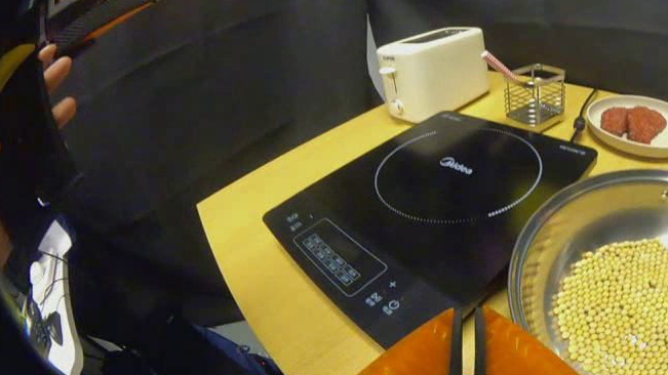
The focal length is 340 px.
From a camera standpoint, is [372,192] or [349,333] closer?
[349,333]

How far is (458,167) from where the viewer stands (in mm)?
373

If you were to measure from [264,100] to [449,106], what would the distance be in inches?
28.78

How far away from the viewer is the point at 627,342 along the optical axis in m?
0.153

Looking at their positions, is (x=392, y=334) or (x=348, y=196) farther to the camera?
(x=348, y=196)

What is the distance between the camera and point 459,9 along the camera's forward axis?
69.3cm

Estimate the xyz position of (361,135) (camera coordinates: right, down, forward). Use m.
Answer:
(0.052, -0.113, 0.638)

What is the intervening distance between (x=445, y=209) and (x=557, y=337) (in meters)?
0.180

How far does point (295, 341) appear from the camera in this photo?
1.002 ft

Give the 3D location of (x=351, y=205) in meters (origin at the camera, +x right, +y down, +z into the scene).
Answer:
(0.020, 0.023, 0.377)

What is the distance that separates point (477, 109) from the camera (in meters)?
0.600

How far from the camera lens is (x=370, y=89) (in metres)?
1.074

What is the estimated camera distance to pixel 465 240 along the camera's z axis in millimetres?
278

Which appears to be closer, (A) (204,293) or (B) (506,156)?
(B) (506,156)

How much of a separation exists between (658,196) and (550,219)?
0.131 meters

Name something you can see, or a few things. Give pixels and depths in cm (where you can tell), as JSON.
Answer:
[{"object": "pot", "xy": [664, 291], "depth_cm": 16.4}, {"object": "white toaster", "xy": [430, 71], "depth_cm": 53.9}, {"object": "small wire basket", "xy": [534, 95]}, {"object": "black induction cooktop", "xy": [430, 209], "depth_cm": 32.9}]

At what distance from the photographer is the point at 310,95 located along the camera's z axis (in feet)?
3.897

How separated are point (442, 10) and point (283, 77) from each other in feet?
1.989
